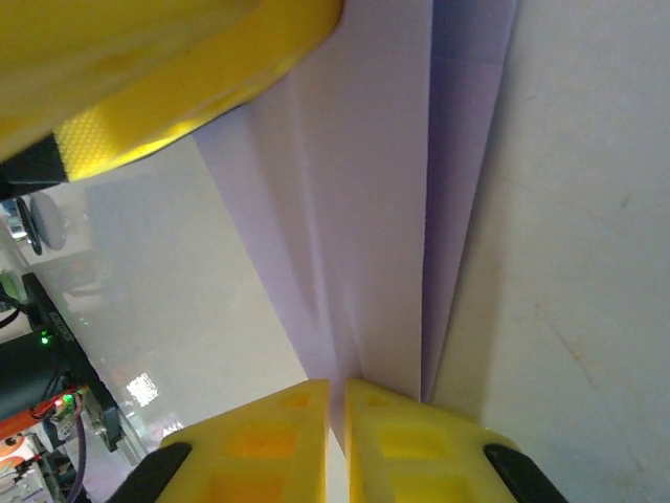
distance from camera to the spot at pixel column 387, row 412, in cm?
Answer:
It's roughly 7.4 centimetres from the lens.
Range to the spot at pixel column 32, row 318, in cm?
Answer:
40.8 centimetres from the camera.
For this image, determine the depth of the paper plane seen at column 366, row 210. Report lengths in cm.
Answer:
The camera is 7.6 centimetres from the paper plane seen at column 366, row 210.
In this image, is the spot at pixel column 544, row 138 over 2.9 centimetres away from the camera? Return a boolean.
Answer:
true
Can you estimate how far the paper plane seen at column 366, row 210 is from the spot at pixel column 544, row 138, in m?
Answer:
Around 0.033 metres.
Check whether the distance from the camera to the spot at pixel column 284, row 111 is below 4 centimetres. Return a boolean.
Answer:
false
